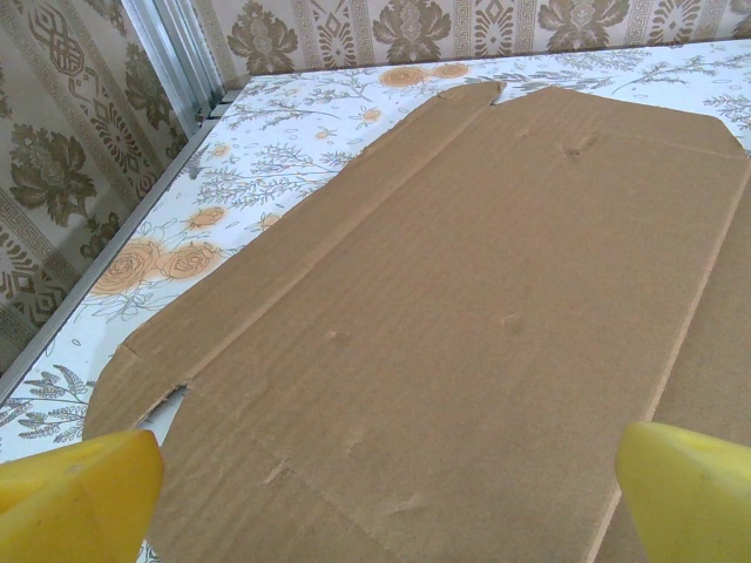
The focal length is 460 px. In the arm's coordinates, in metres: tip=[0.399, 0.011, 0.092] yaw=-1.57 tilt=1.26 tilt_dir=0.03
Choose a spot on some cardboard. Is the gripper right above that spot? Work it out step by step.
Cardboard: at (418, 368)
Where the gripper would land: (417, 555)
Offset right in the picture ≈ 0.005 m
Offset up in the picture ≈ 0.068 m
Picture right, in the arm's axes = (cos(yaw), sin(yaw)) = (cos(-1.57), sin(-1.57)) = (0.001, -1.000)
Picture up, in the arm's axes = (-sin(yaw), cos(yaw)) = (1.000, 0.001)
Move = offset right × picture right + offset up × picture up = 0.005 × (0.001, -1.000) + 0.068 × (1.000, 0.001) = (0.068, -0.005) m
Goal = tip + move = (0.399, 0.011) + (0.068, -0.005) = (0.467, 0.006) m
Distance to move = √(0.068² + (-0.005)²) = 0.068 m
Lined up (within 0.02 m)? 0.068 ≥ 0.02, so no
